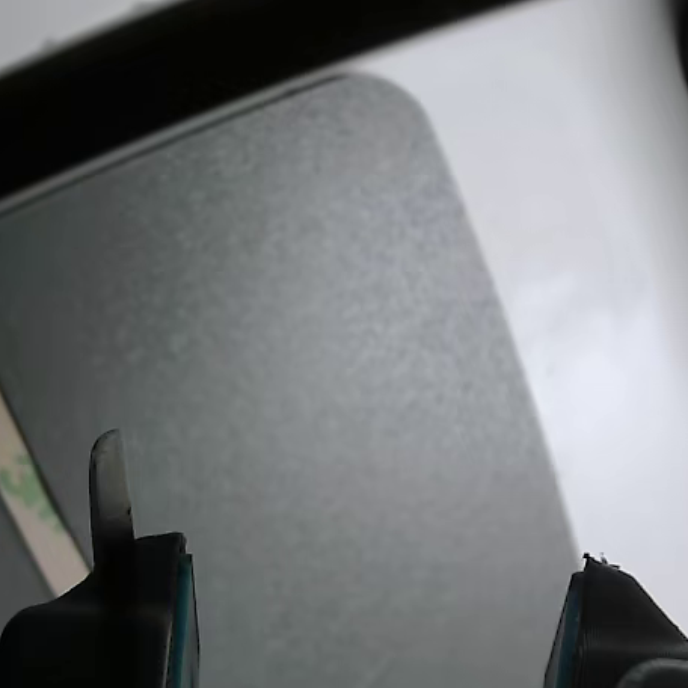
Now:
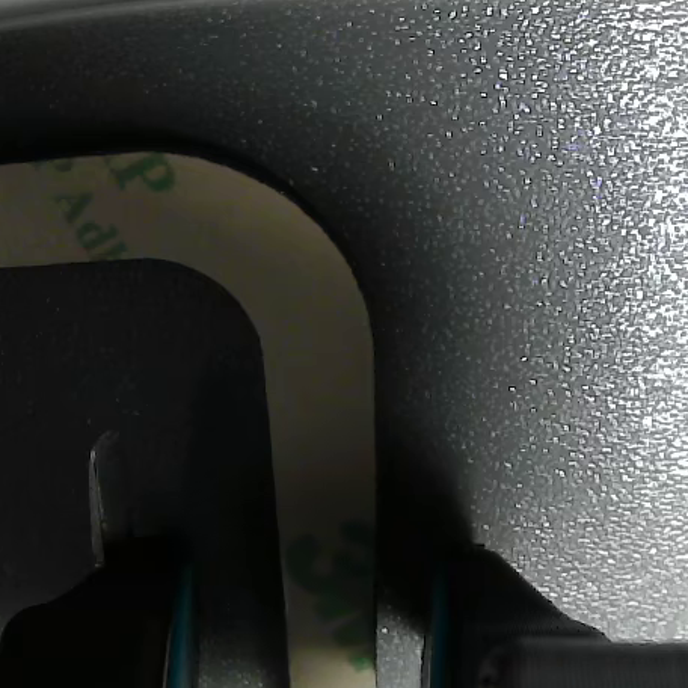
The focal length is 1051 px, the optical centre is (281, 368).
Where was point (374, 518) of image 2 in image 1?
[32, 455]
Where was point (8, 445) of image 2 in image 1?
out of view
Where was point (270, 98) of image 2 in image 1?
out of view
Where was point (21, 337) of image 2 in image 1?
out of view
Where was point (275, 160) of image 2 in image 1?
out of view
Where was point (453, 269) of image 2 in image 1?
[14, 334]
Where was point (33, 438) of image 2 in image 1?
out of view
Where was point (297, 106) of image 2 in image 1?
out of view
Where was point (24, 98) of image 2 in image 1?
out of view
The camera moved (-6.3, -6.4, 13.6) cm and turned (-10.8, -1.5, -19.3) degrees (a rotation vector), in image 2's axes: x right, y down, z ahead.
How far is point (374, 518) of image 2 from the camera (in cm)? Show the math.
Same point in image 1: (32, 455)
Lens distortion: too large to triangulate
Depth ≈ 12.0 cm
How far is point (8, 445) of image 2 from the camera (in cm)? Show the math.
Same point in image 1: out of view, so can't triangulate
Depth ≈ 11.7 cm
